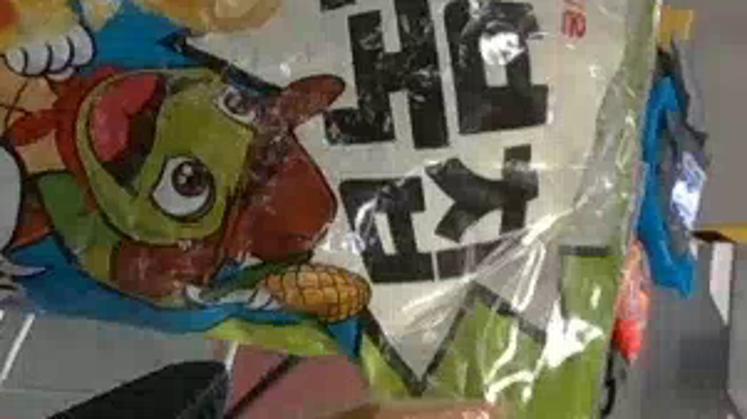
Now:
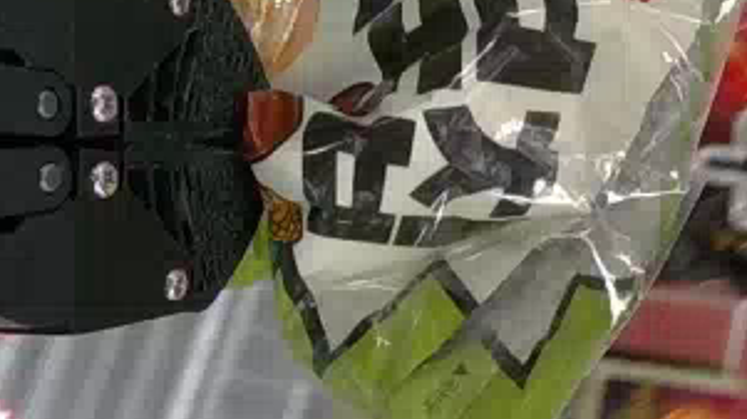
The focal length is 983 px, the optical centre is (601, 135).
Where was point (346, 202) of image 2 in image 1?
moved
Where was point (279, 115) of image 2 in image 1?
moved
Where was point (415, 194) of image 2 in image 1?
moved
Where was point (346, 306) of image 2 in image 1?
moved
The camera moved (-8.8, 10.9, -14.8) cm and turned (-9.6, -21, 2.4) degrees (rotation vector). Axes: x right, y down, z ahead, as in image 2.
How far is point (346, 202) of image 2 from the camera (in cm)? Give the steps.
Same point in image 1: it moved, so can't triangulate
Depth ≈ 16.4 cm
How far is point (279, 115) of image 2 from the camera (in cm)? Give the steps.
Same point in image 1: it moved, so can't triangulate
Depth ≈ 16.1 cm
